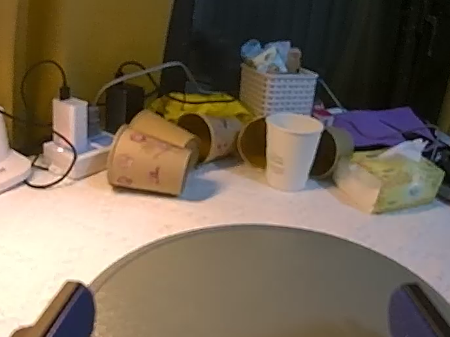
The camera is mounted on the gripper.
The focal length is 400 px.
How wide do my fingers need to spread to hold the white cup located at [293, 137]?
6.2 cm
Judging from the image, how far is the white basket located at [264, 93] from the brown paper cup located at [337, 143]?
15.7 cm
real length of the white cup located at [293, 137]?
10.2 cm
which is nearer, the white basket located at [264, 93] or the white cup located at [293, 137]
the white cup
